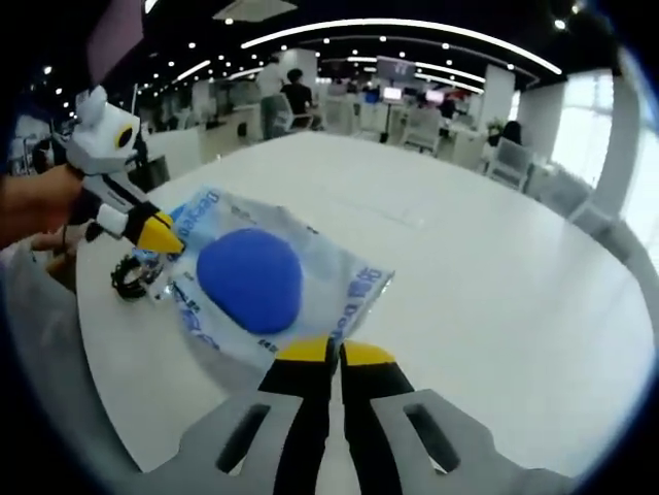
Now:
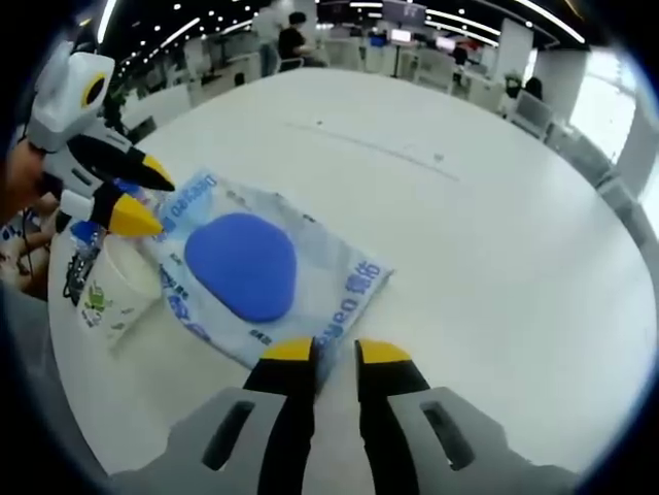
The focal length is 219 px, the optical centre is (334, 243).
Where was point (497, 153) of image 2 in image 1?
[456, 204]
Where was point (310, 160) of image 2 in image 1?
[317, 216]
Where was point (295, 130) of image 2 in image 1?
[304, 193]
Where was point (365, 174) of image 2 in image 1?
[352, 226]
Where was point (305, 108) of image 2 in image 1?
[310, 175]
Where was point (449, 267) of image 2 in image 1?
[402, 278]
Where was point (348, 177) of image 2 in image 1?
[341, 228]
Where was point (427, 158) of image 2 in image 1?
[396, 214]
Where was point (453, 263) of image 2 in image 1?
[405, 276]
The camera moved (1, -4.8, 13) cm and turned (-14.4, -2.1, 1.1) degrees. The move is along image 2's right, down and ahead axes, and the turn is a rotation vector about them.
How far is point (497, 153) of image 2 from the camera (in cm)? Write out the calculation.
Same point in image 1: (456, 204)
Lens distortion: too large to triangulate
Estimated depth ≈ 31.3 cm
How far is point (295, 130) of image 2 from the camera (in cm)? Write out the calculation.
Same point in image 1: (304, 193)
Lens distortion: too large to triangulate
Estimated depth ≈ 31.4 cm
